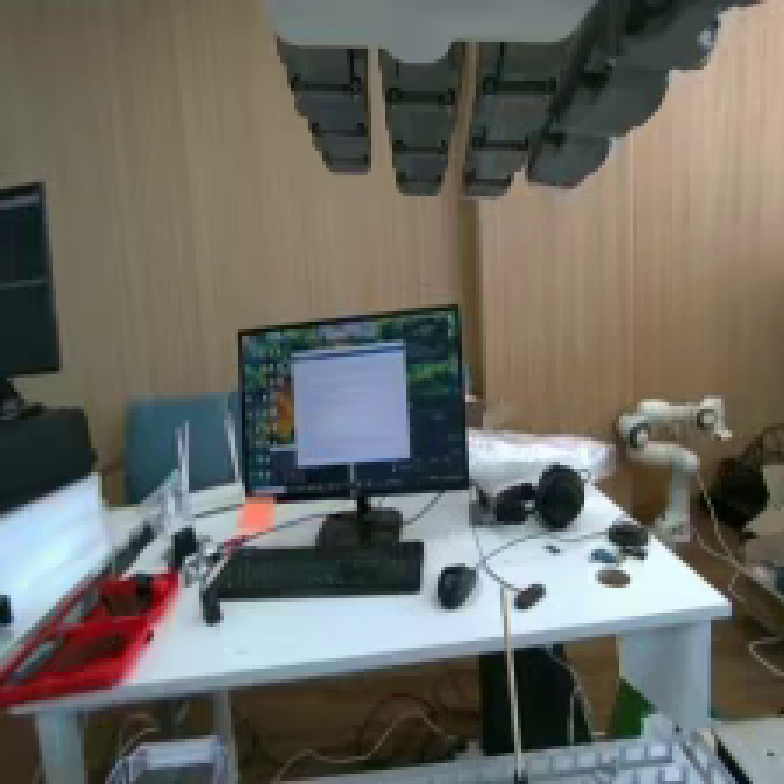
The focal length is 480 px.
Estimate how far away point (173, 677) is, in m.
0.79
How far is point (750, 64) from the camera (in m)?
2.58
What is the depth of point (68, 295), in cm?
258.1
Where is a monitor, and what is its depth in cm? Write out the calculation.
Pixel: (355, 404)
Edge pixels: (241, 430), (465, 419)
Size in pixels = √((465 - 241)² + (430 - 419)²) = 224 px
Physical size ≈ 55.3 cm
Depth = focal length · physical size / size in pixels = 480 · 55.3 / 224 = 118.5 cm
